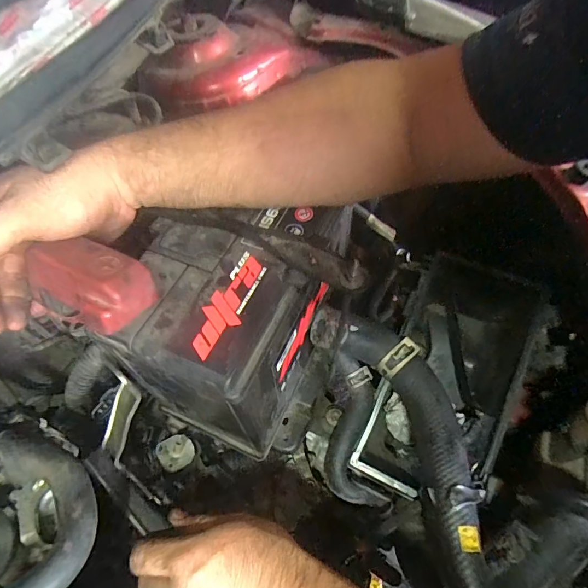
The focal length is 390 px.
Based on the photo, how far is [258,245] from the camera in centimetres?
29.2

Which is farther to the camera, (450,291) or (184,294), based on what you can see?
(450,291)

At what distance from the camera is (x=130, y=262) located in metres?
0.243

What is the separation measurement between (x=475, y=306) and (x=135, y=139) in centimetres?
44.4

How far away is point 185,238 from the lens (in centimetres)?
30.2

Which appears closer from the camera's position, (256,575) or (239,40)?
(256,575)

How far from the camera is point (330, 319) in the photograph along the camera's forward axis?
368 millimetres

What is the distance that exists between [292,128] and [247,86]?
0.752 ft

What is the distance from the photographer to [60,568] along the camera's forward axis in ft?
0.727

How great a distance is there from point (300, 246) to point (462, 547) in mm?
253

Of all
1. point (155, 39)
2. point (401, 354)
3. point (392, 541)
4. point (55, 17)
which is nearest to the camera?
point (55, 17)

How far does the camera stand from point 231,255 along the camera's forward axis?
0.954ft

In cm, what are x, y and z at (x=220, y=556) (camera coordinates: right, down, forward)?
(-4.7, 16.8, 25.0)

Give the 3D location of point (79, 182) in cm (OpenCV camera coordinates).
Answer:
(-13.5, -7.0, 24.4)

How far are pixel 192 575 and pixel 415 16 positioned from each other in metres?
0.545

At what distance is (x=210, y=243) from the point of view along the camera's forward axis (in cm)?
29.8

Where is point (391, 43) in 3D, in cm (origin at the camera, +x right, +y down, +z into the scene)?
(11.0, -28.3, 43.5)

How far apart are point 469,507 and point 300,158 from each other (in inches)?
11.53

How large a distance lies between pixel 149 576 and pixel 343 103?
345mm

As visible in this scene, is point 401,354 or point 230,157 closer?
point 230,157

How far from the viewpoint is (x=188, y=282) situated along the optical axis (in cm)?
27.8

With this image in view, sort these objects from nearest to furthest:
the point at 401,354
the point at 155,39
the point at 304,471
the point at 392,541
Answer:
the point at 155,39 → the point at 401,354 → the point at 392,541 → the point at 304,471

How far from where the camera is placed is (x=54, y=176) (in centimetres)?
23.6
